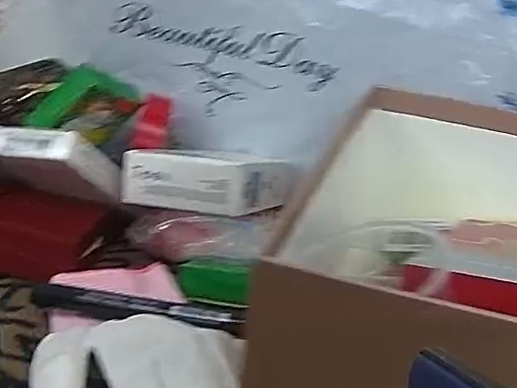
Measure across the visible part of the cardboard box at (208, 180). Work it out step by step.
Actual size ≈ 3.5 cm
Edge pixels: (206, 213), (210, 153)
Apparent size = √((210 - 206)² + (213 - 153)²) = 60 px
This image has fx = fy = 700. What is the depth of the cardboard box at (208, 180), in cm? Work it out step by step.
Distance = focal length × actual size / apparent size = 700 × 3.5 / 60 = 40.8 cm
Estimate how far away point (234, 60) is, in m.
0.493
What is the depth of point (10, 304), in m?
0.386
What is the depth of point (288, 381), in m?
0.227
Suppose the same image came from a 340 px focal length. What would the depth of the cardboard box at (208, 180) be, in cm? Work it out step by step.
Distance = focal length × actual size / apparent size = 340 × 3.5 / 60 = 19.8 cm
